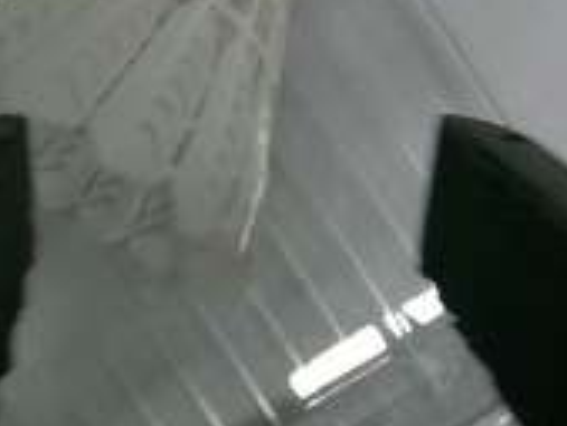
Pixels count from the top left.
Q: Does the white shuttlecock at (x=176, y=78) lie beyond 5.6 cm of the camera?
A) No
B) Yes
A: B)
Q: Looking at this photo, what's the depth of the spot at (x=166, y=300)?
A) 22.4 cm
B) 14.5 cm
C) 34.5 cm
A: B)
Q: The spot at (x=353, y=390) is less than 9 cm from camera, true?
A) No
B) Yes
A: A)
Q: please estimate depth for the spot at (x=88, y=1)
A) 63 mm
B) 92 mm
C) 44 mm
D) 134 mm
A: D)
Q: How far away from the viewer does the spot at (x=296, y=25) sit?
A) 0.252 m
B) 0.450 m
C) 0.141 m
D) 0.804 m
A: C)
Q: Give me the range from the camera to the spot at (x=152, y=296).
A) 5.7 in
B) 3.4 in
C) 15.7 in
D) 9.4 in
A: A)
